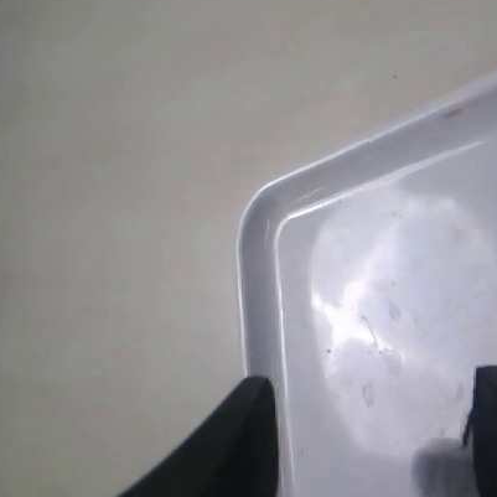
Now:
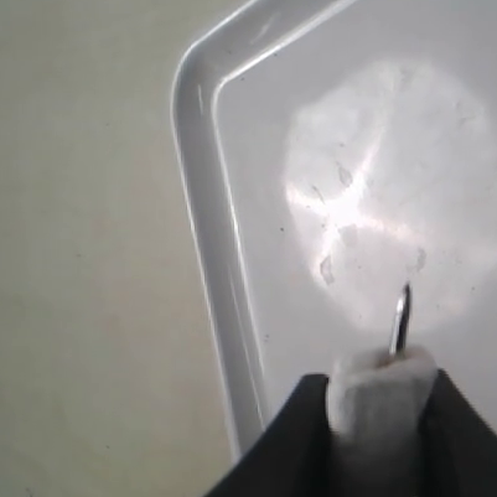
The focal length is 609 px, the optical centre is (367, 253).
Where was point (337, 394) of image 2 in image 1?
moved
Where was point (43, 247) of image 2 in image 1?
[83, 343]
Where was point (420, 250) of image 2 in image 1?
[459, 384]
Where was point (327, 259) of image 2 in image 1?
[370, 383]
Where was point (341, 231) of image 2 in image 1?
[385, 358]
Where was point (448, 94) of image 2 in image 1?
[492, 254]
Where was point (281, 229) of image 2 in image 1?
[328, 352]
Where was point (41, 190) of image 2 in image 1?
[91, 290]
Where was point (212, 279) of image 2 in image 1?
hidden
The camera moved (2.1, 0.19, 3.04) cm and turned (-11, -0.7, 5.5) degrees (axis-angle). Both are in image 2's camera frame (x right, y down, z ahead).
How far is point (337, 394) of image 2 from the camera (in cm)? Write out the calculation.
In image 1: it moved, so can't triangulate
Estimated depth ≈ 9.6 cm
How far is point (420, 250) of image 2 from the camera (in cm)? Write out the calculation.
In image 1: (459, 384)
Lens distortion: small
Corrected for the turn = (459, 384) rotated by (11, 0.7, -5.5) degrees = (471, 256)
Parallax in x = 471 - 420 = 51 px
Pixels from centre = 471 - 367 = 104 px
Depth = (focal length · move right - pixels from centre · move ahead) / parallax = (609 · 2.1 - 104 · 3.04) / 51 = (1278.9 - 316.16) / 51 = 962.74 / 51 = 18.9 cm
